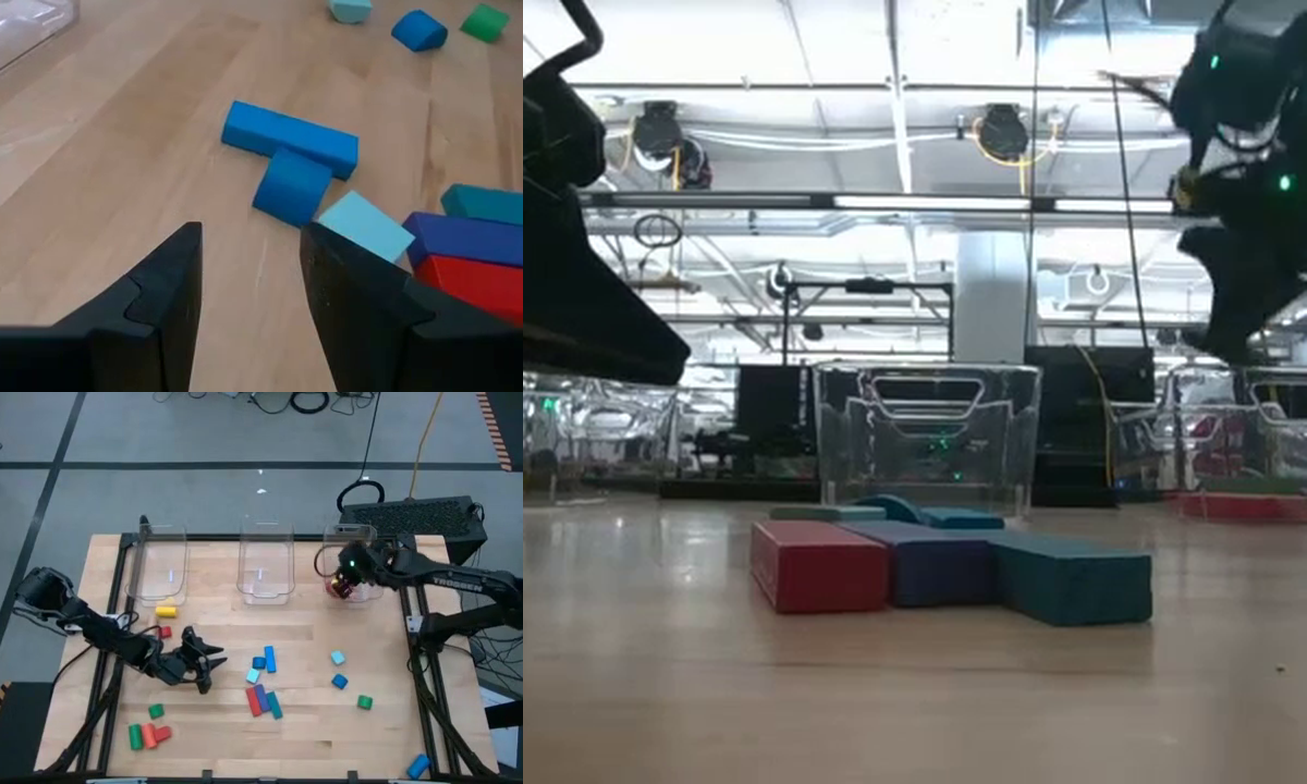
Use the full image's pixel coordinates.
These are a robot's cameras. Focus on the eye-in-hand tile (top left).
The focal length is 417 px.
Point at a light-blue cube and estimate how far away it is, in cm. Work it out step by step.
Position in the image: (364, 227)
Edge pixels: (333, 204), (404, 252)
Apparent span = sqrt((404 - 333)^2 + (252 - 204)^2) = 86 px
True span ≈ 3.7 cm
Depth = focal length * true span / apparent span = 417 * 3.7 / 86 = 17.9 cm
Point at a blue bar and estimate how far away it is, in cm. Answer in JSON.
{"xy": [290, 141], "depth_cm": 22.6}
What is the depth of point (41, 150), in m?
0.215
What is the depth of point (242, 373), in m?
0.156
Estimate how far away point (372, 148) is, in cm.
25.5
